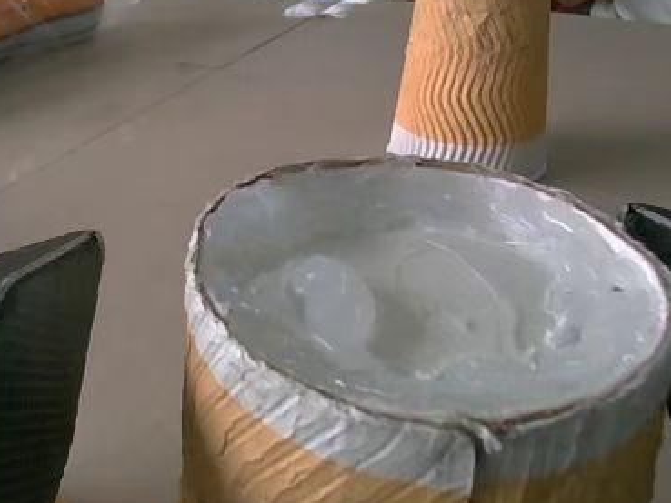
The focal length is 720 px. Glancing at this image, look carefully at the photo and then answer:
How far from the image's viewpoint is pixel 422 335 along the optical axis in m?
0.07

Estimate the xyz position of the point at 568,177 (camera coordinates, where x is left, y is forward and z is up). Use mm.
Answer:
(-98, 309, 32)

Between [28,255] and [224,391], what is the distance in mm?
33

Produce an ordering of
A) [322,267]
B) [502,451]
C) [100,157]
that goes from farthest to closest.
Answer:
[100,157], [322,267], [502,451]

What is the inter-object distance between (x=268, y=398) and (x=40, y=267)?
3.4cm

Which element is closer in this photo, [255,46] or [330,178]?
[330,178]

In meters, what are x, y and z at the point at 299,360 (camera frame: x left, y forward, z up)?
(0.003, 0.066, -0.010)

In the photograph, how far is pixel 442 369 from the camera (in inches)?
2.62

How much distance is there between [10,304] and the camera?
0.07 m

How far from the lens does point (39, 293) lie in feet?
0.26

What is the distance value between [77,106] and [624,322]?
14.12 inches

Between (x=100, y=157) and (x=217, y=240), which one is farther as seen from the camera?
(x=100, y=157)

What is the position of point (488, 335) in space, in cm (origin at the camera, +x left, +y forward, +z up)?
(-1.5, 7.2, -0.8)

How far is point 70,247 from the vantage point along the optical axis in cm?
8.9

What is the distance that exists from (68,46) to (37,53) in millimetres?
37

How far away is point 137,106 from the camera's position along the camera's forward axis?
1.244 ft

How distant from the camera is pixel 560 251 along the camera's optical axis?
0.271ft

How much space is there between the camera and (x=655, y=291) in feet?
0.24

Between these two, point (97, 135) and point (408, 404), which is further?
point (97, 135)

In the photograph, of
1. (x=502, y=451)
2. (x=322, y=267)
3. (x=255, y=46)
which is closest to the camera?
(x=502, y=451)

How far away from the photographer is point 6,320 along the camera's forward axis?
0.07 meters
